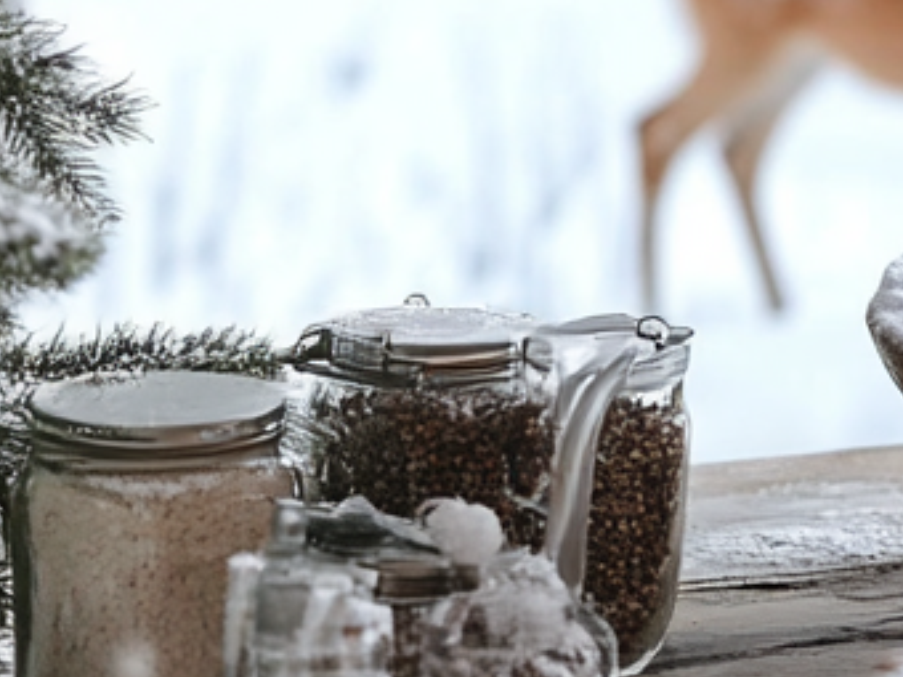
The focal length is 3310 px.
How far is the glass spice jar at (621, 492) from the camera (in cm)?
111.6
